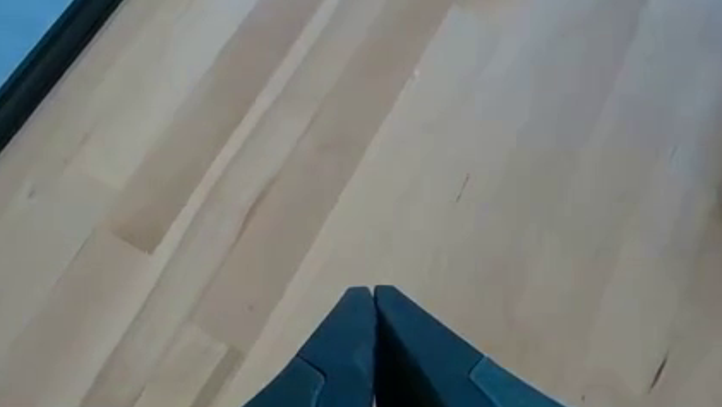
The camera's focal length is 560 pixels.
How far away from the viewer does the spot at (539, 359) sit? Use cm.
Approximately 37.0 cm.
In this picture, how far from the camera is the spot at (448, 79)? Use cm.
I'd estimate 44.0 cm.
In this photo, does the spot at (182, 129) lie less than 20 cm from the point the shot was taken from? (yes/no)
No
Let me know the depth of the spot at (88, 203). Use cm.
Looks like 38.8 cm.
